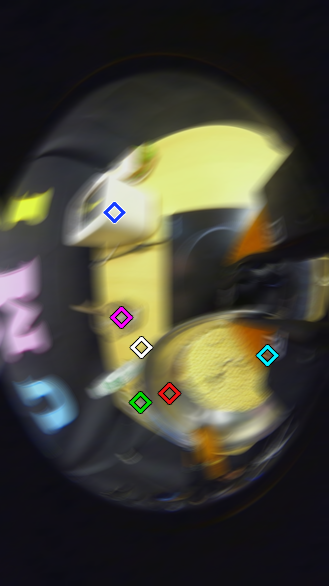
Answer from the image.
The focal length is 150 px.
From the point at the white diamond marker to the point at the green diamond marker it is 30 centimeters.
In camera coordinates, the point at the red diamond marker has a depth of 20 centimeters.
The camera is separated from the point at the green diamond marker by 50 centimeters.
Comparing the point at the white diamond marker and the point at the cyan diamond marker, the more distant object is the point at the white diamond marker.
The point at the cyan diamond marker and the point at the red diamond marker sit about 20 centimeters from each other.
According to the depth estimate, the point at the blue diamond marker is 22 centimeters from the camera.
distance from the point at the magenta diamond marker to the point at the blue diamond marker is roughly 25 centimeters
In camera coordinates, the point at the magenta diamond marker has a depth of 36 centimeters.
